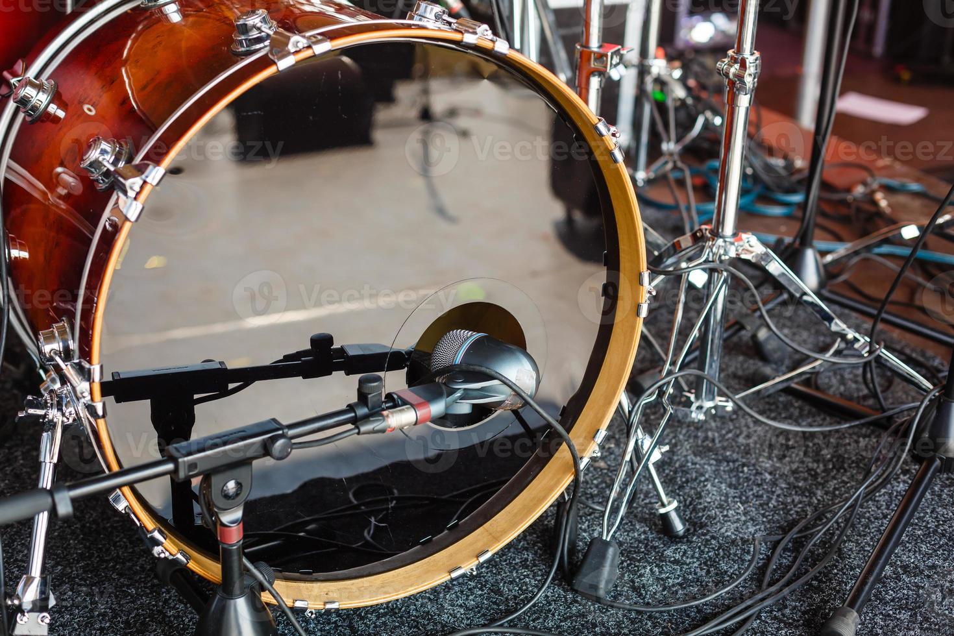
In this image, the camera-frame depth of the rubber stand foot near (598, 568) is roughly 52.8 inches.
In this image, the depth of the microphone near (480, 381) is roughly 46.8 inches.
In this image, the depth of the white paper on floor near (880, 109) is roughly 121.2 inches.
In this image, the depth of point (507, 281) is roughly 53.1 inches.
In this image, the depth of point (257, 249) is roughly 51.8 inches.
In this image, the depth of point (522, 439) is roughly 53.5 inches.
